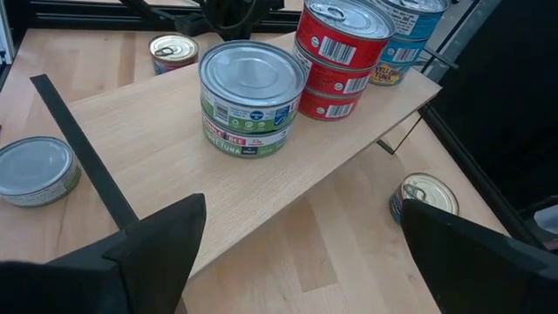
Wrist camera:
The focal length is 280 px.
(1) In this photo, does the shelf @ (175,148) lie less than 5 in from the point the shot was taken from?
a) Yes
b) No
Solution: b)
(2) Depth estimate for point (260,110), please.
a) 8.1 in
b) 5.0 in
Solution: a)
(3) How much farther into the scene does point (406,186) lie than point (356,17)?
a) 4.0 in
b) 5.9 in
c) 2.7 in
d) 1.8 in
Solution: b)
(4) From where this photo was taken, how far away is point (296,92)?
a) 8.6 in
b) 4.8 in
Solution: a)
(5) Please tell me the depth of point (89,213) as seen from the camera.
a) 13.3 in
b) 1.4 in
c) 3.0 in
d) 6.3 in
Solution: a)
